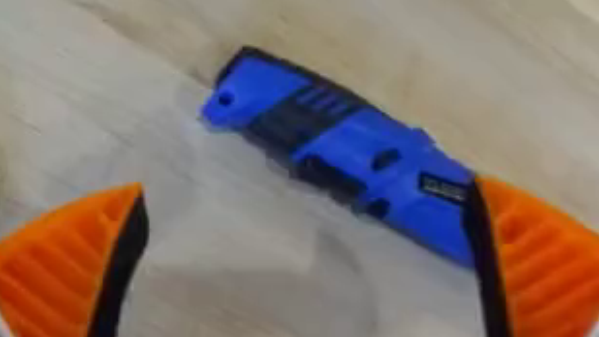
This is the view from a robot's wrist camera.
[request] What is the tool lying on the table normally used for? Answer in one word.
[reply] Cutting
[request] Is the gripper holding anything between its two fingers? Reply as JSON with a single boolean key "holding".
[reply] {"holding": false}
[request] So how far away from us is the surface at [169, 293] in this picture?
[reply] about 0.335 m
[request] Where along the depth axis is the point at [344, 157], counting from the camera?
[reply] about 0.332 m
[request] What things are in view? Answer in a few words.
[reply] Blue utility knife, orange-and-black gripper fingers, wooden surface
